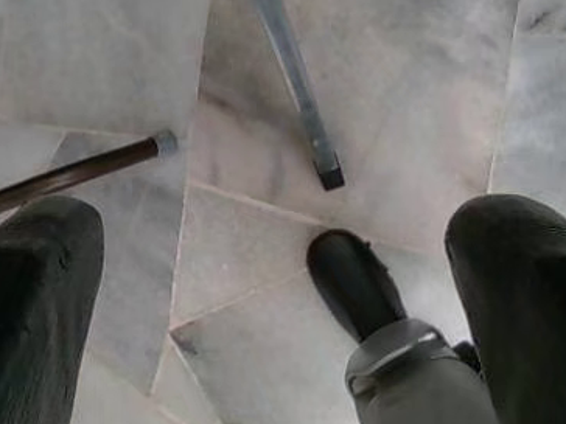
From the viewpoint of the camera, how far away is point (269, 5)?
42.2 cm

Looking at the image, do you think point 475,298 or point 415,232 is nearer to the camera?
point 475,298

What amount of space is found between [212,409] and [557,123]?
0.465 metres

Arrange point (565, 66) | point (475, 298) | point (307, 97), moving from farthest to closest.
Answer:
point (565, 66) > point (307, 97) > point (475, 298)

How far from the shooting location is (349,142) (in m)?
0.661

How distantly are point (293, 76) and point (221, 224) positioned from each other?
0.703 feet

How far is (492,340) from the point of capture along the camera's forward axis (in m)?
0.094

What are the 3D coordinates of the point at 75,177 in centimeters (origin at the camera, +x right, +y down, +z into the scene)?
(-19.6, -3.2, 59.0)

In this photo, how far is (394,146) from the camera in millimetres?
660

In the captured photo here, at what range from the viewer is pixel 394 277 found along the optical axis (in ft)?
2.211

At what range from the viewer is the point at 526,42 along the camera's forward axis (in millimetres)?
647

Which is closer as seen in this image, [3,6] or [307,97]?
[307,97]

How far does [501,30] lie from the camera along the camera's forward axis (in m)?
0.646

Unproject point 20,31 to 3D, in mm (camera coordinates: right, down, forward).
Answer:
(-282, -195, 662)

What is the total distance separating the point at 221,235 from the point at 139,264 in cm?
9.6

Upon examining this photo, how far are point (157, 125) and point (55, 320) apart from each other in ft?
2.001

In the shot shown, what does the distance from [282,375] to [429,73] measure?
0.350 metres

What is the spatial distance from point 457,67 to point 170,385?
1.481 ft

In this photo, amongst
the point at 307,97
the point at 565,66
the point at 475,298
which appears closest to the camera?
the point at 475,298

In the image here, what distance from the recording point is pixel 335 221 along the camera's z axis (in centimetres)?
66.9

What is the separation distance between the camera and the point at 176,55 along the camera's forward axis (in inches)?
25.86

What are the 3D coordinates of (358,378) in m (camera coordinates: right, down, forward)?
(0.043, 0.095, 0.373)
